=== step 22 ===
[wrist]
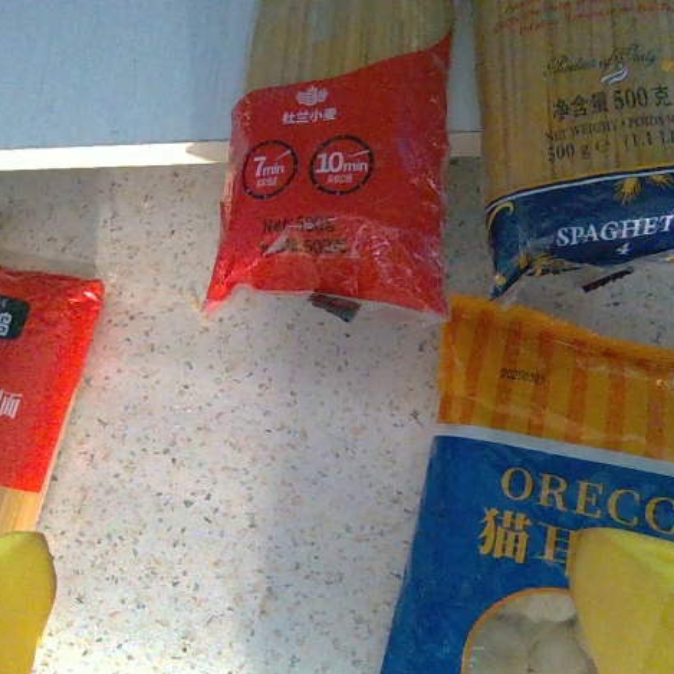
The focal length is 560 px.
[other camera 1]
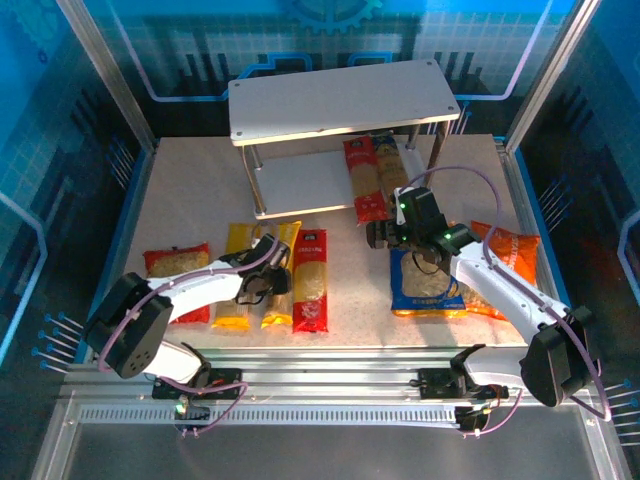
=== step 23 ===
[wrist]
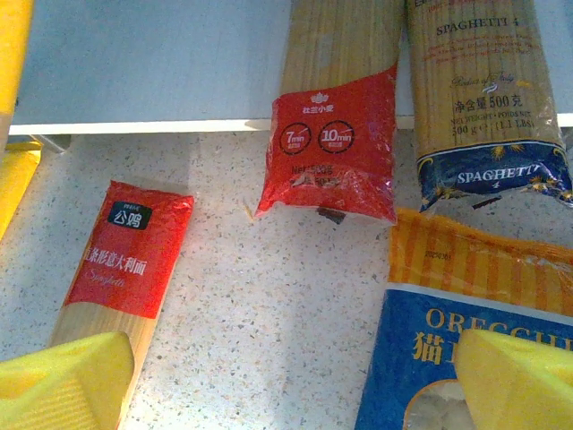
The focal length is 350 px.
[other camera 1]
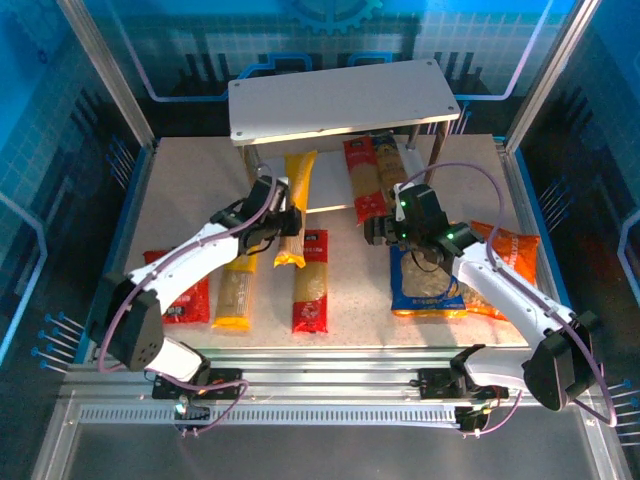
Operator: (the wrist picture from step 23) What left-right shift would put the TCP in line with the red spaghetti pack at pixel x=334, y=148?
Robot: Right by 25 mm.
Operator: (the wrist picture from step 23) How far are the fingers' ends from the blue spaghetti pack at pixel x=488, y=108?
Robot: About 176 mm.
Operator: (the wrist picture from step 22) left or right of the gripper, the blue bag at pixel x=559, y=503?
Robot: Right.
